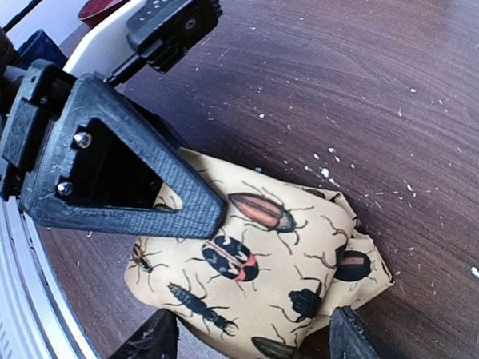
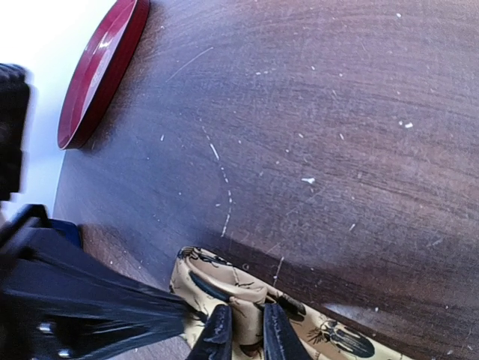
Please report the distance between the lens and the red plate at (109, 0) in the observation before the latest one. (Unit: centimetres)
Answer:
49.5 cm
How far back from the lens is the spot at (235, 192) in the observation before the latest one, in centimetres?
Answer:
10.0 cm
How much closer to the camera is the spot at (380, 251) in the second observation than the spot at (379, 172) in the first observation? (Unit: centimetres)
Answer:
5.7 cm
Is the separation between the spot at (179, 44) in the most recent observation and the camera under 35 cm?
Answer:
Yes
